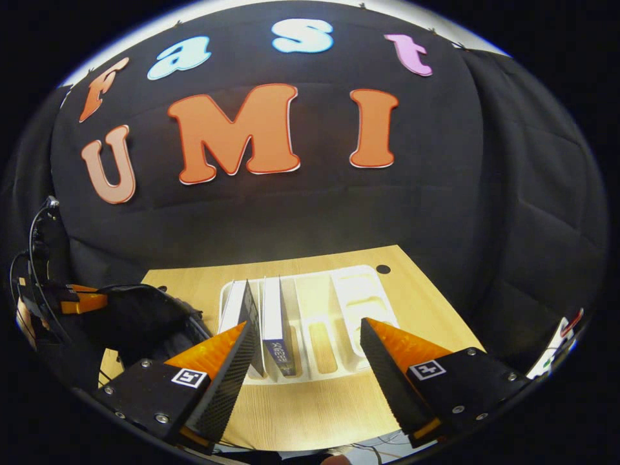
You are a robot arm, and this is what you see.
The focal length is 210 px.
* **Distance (point x=197, y=121, point x=202, y=249) (metres):** 0.534
* **point x=323, y=143 behind point x=237, y=322 (depth) (metres):** 0.272
* **nearer the camera, point x=318, y=102 or point x=385, y=247:** point x=318, y=102
* **nearest to cam (point x=202, y=249|point x=197, y=121):** point x=197, y=121
